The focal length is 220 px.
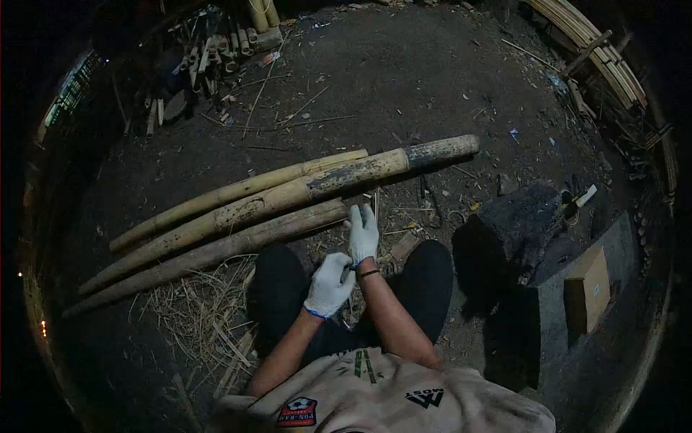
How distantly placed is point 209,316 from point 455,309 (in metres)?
1.026

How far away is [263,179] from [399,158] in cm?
52.2

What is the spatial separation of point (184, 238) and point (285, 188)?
49.1 centimetres

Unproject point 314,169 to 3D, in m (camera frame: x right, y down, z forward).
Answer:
(-0.141, -0.204, 0.808)

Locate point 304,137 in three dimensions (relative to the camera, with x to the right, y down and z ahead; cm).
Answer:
(-21.3, -38.2, 92.2)

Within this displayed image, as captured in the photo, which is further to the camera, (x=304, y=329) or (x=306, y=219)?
(x=306, y=219)

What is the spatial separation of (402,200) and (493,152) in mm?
543

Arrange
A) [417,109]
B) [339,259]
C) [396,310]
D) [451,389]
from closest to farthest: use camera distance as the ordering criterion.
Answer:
[451,389] → [396,310] → [339,259] → [417,109]

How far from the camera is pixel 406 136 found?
90.2 centimetres

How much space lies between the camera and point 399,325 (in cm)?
39.4

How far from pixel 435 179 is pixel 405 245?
307 mm

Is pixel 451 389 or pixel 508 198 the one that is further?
pixel 508 198

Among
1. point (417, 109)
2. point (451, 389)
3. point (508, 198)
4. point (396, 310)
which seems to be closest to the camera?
point (451, 389)

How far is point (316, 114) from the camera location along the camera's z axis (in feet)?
3.052

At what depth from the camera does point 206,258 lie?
739 millimetres

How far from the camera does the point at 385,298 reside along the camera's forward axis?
428 mm

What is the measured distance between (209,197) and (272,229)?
0.301 meters

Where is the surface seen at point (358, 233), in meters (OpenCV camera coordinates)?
(0.014, 0.022, 0.502)

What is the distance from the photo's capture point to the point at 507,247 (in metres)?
0.590

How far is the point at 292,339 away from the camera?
0.419 meters

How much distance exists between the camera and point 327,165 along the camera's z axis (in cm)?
81.4

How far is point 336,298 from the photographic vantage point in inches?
17.61

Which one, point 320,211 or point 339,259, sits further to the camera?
point 320,211
